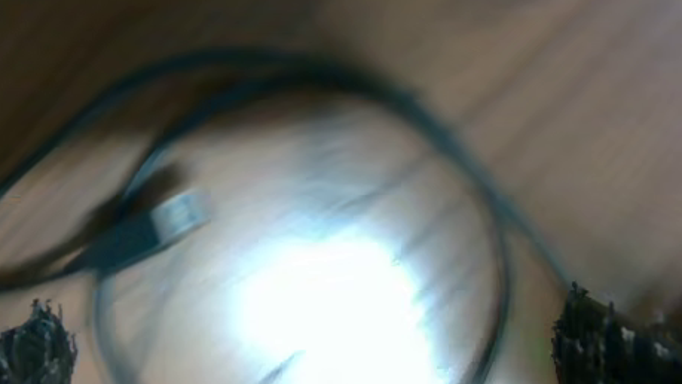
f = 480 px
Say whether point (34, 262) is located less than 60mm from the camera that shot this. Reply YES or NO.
NO.
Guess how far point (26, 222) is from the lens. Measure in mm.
151mm.
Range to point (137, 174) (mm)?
157mm.
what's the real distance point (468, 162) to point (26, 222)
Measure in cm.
15.7cm.
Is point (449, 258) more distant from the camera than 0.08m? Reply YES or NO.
YES.
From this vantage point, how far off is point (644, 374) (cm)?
7.5cm.
